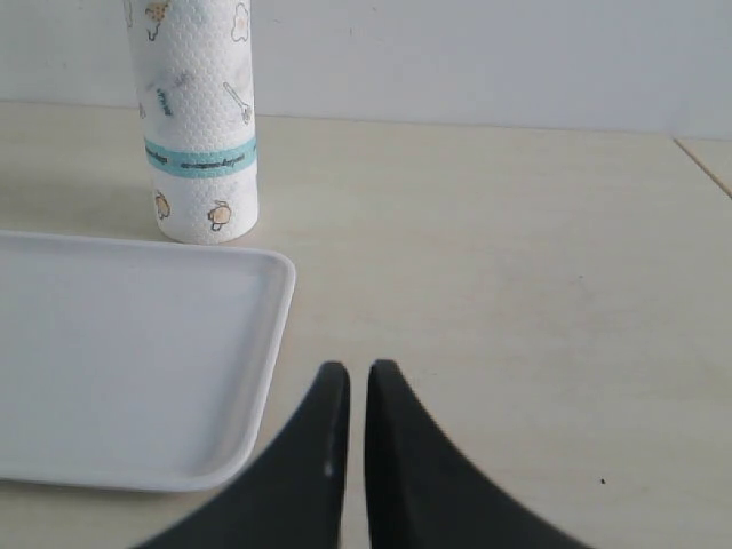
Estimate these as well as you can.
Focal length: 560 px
The way the printed paper towel roll must go, vertically in the frame, to land at the white tray at [141, 345] is down.
Decreasing the gripper's distance from the white tray at [141, 345] requires a lateral move to the left.
In order to be centred horizontally, the printed paper towel roll would have to be shifted to the right.
